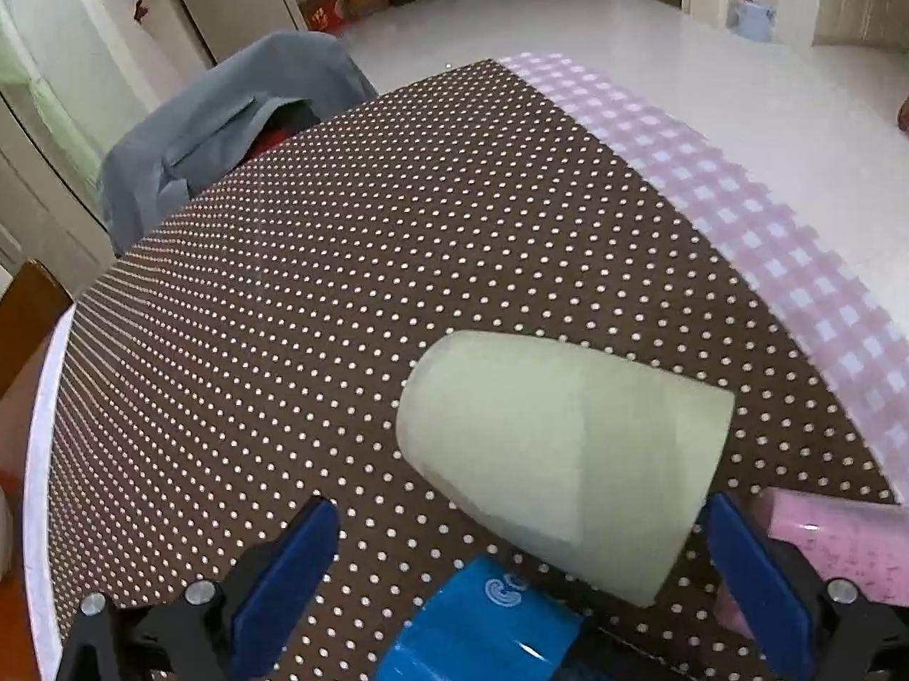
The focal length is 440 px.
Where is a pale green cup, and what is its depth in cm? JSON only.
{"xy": [573, 466], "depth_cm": 12.1}
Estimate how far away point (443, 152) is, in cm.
31.1
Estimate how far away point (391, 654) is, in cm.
10.9
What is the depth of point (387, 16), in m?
2.81
